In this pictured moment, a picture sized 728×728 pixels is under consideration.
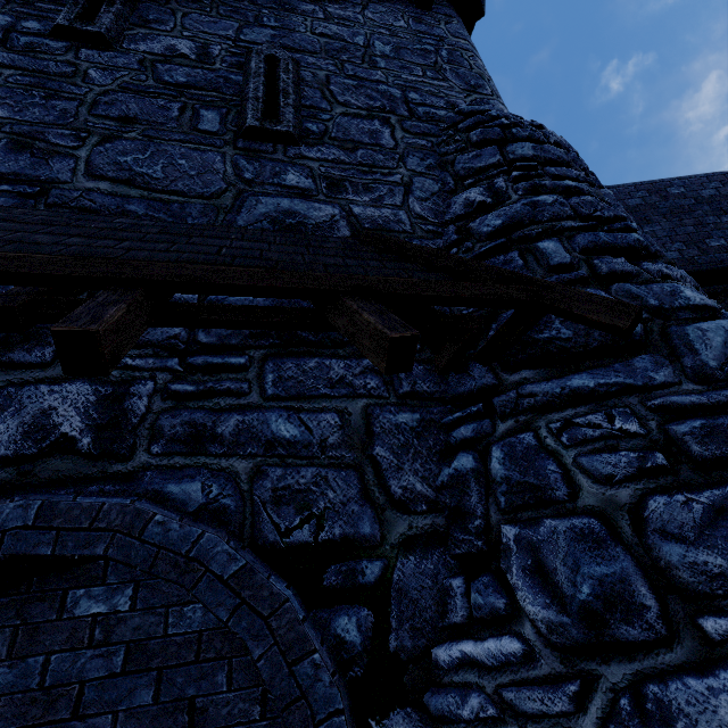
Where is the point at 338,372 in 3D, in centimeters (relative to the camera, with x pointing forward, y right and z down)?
(284, -20, 7)

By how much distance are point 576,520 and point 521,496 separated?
13.4 inches

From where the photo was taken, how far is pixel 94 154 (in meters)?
3.43

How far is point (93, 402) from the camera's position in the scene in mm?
2369

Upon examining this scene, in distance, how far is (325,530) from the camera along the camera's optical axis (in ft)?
7.49

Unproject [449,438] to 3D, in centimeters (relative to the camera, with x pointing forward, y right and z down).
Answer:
(272, 64, 56)

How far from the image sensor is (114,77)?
13.3 ft

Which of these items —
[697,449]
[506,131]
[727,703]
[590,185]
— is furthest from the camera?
[506,131]

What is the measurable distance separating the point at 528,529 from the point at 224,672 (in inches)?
93.8

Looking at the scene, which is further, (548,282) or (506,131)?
(506,131)

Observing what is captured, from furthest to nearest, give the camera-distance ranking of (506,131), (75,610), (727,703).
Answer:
(506,131), (75,610), (727,703)

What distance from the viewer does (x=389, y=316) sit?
1.70 meters

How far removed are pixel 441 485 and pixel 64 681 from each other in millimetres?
2856

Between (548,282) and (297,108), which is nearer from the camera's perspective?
(548,282)

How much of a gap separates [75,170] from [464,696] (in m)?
4.86

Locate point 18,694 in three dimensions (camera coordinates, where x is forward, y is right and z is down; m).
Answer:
(2.37, -2.25, 2.15)

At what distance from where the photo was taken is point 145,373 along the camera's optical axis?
2.53 meters

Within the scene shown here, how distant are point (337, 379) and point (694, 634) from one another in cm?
232

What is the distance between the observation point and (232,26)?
5152 mm

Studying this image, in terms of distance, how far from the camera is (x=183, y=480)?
2.26 m

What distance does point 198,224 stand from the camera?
3.02m

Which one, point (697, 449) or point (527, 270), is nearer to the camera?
point (697, 449)

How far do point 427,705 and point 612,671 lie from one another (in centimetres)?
94
